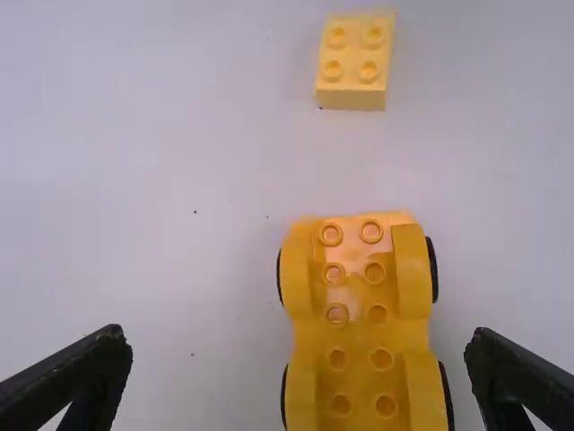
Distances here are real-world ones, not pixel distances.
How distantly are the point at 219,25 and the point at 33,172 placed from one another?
14.5 cm

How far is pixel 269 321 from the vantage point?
166mm

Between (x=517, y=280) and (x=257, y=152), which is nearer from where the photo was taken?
(x=517, y=280)

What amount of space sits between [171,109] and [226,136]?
4.0 centimetres

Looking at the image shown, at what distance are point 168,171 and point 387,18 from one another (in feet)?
0.439

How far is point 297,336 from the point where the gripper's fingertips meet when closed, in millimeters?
46

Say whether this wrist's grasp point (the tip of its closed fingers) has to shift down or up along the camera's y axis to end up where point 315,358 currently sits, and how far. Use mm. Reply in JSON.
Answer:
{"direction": "down", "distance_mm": 19}

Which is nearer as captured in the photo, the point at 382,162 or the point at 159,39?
the point at 382,162

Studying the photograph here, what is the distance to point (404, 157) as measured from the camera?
0.539 ft

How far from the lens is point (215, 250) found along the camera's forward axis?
0.178 meters

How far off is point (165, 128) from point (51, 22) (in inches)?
5.00

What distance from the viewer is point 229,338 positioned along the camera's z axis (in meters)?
0.169

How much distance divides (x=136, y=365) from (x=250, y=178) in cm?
11.2

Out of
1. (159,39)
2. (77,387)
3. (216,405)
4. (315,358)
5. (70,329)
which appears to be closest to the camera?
(77,387)

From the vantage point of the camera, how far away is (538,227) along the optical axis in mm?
146

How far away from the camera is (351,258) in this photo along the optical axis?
5.57 inches

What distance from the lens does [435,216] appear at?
157 millimetres

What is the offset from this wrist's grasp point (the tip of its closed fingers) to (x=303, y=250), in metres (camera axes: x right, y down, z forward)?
(0.003, -0.022, 0.044)

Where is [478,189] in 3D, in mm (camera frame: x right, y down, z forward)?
(81, -13, 154)

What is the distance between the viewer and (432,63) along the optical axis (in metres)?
0.169

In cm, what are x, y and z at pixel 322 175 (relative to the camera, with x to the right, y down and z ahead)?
(1.4, -2.1, 17.2)

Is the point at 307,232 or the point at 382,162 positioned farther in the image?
the point at 382,162

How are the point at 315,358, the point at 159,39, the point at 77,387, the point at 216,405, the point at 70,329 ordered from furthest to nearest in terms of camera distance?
the point at 159,39 > the point at 70,329 > the point at 216,405 > the point at 315,358 > the point at 77,387

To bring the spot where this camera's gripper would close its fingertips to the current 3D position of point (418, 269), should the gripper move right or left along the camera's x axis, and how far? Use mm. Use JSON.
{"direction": "right", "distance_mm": 43}

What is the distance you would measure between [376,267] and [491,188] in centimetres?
6.5

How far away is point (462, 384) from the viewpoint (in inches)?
5.63

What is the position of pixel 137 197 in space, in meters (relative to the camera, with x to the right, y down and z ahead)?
(-0.087, -0.012, 0.194)
